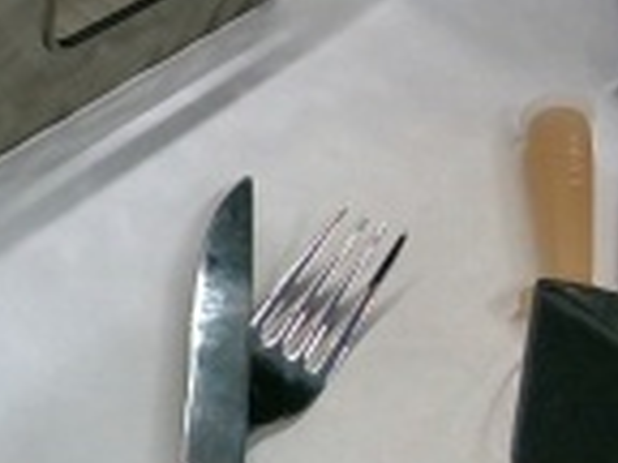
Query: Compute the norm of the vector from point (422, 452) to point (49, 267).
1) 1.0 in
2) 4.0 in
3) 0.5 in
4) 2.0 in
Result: 2) 4.0 in
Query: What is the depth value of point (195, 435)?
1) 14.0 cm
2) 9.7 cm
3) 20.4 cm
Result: 3) 20.4 cm
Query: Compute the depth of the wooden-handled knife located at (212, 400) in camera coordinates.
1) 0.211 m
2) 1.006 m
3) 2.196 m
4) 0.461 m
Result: 1) 0.211 m
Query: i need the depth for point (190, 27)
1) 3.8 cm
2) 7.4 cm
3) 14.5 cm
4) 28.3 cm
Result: 4) 28.3 cm
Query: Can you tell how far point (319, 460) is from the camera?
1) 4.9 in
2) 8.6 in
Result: 2) 8.6 in
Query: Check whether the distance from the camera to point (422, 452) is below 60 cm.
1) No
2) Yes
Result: 2) Yes
